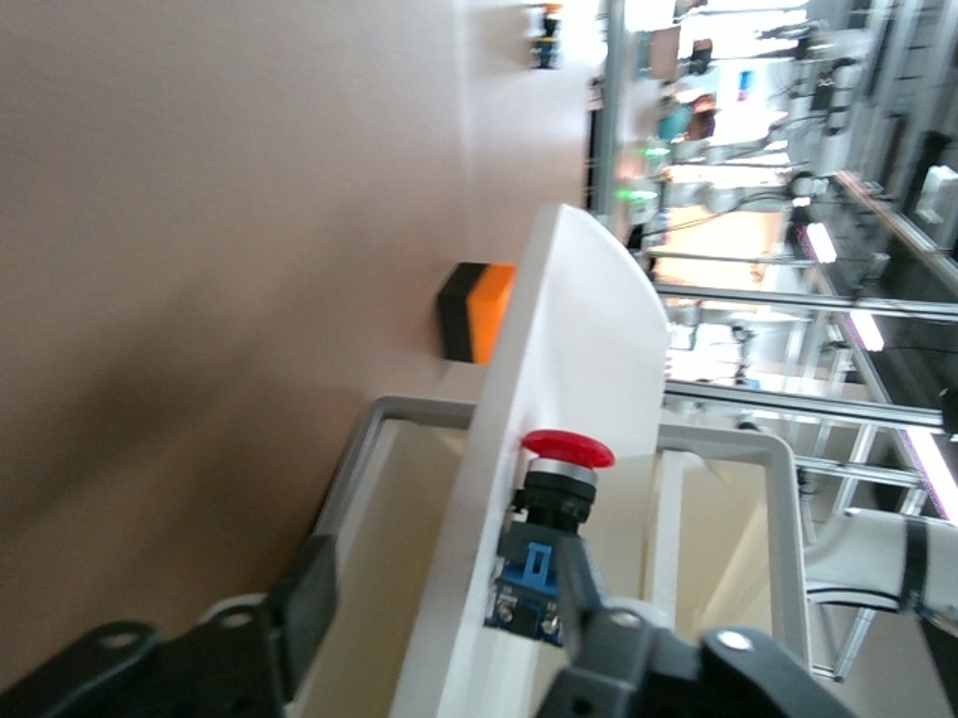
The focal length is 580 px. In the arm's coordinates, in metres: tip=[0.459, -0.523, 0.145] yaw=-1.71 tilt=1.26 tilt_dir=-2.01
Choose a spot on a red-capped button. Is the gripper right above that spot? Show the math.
Red-capped button: pixel (560, 445)
Spot straight below the gripper: (63, 495)
Offset right in the picture ≈ 0.072 m
Offset up in the picture ≈ 0.010 m
Picture right, in the arm's axes = (cos(yaw), sin(yaw)) = (cos(-1.71), sin(-1.71)) = (-0.139, -0.990)
Picture up, in the arm's axes = (-sin(yaw), cos(yaw)) = (0.990, -0.139)
Move = offset right × picture right + offset up × picture up = 0.072 × (-0.139, -0.990) + 0.010 × (0.990, -0.139) = (0.000, -0.073) m
Goal = tip + move = (0.459, -0.523) + (0.000, -0.073) = (0.459, -0.596) m
Distance to move = √(0.000² + (-0.073)²) = 0.073 m
Lined up (within 0.02 m)? 0.073 ≥ 0.02, so no
